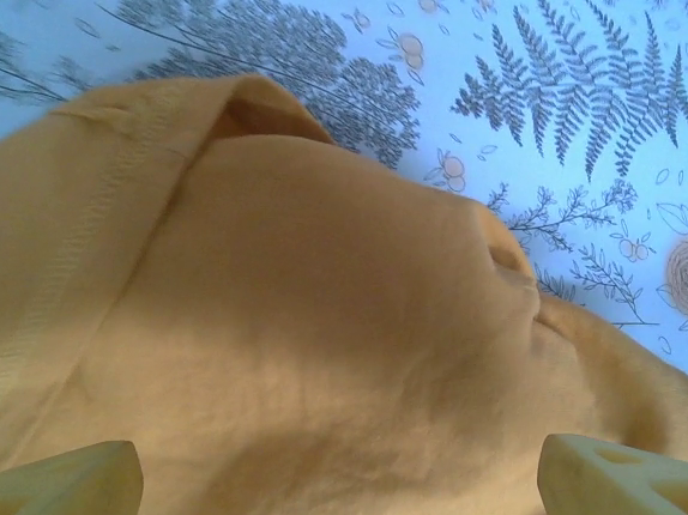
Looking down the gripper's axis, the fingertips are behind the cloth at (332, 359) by 4 cm.
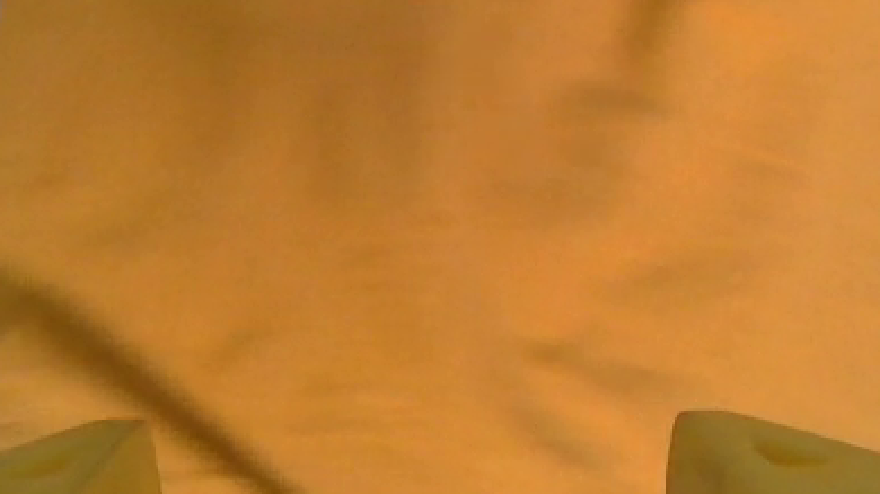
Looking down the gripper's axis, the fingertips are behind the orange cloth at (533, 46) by 19 cm.
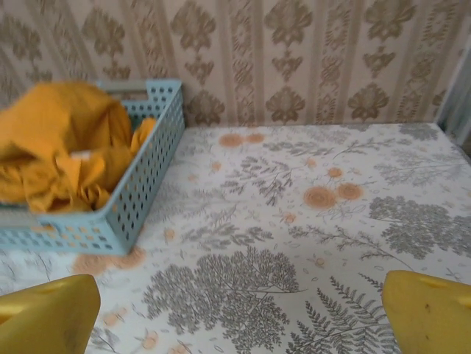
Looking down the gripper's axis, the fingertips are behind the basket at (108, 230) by 16 cm.
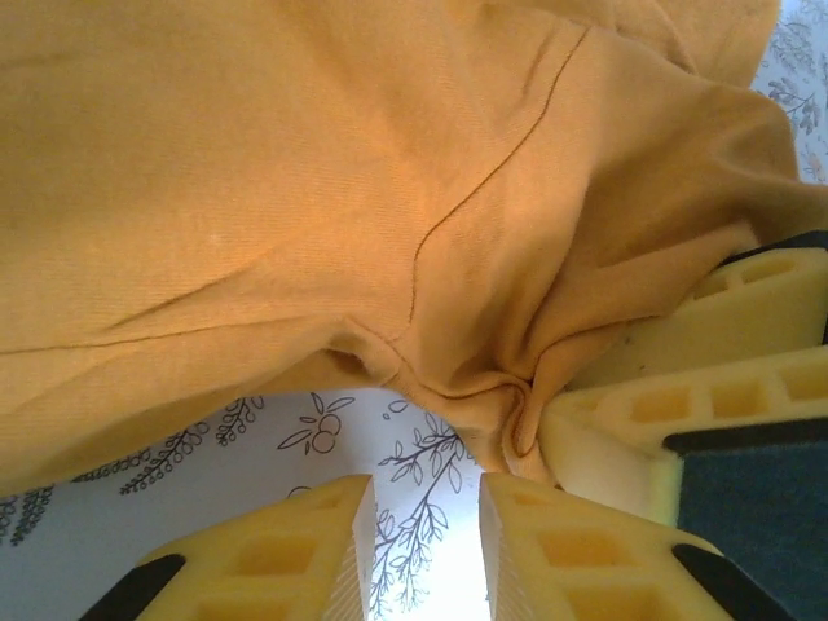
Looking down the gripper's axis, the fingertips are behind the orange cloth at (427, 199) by 4 cm.
